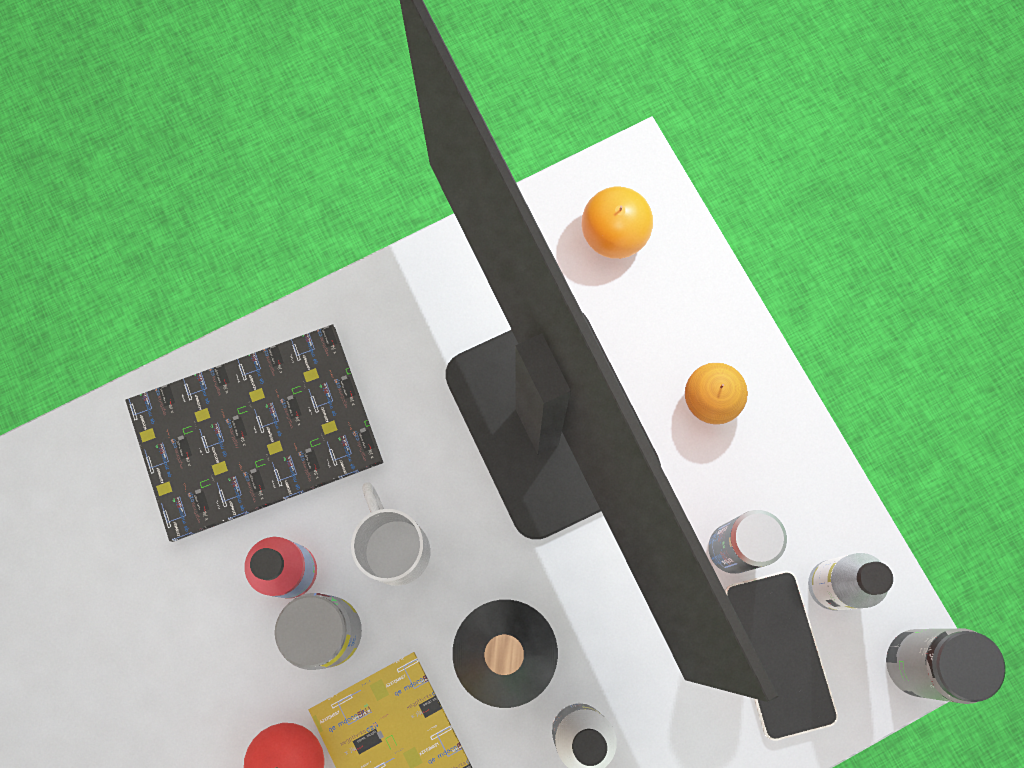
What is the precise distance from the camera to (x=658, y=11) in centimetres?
201.3

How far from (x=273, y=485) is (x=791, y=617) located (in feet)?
1.83

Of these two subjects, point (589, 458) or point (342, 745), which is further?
point (342, 745)

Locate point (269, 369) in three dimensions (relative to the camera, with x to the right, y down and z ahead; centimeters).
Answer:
(-26.2, -1.6, 121.0)

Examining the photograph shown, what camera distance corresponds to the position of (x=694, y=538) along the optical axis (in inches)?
29.22

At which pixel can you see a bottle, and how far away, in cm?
[850,582], 105.1 cm

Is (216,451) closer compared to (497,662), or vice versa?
(497,662)

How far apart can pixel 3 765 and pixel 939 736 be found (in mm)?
1335

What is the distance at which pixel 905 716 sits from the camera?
44.89 inches

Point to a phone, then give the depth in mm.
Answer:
[785, 655], 1146 mm

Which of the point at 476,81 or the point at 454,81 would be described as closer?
the point at 454,81

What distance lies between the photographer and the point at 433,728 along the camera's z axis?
3.693 feet

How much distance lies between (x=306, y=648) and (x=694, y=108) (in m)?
1.28

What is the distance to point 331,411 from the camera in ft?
3.93

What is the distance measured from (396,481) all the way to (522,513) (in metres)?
0.14

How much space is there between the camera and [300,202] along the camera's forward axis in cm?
193.5

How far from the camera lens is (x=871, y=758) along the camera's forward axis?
1.73 meters

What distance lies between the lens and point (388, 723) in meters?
1.13

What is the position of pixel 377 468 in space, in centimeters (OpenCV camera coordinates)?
(-14.4, 9.1, 119.8)
